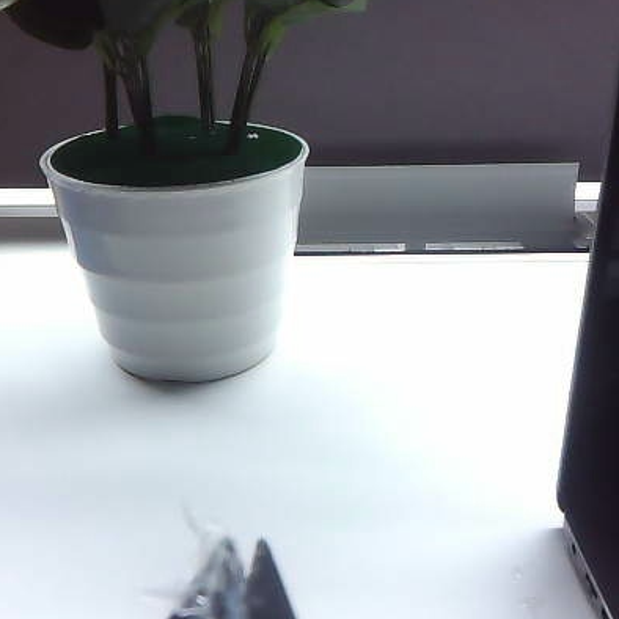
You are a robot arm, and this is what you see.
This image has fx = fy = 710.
Query: Suppose the picture is rotated 180 degrees. Which side of the gripper would the green plant seen at (x=179, y=274) then be on, right or left?
A) right
B) left
Result: A) right
Query: If the gripper's shell got scuffed by the green plant seen at (x=179, y=274), which side, left or right in the camera's view, would the scuff least likely be on?
A) left
B) right
Result: B) right
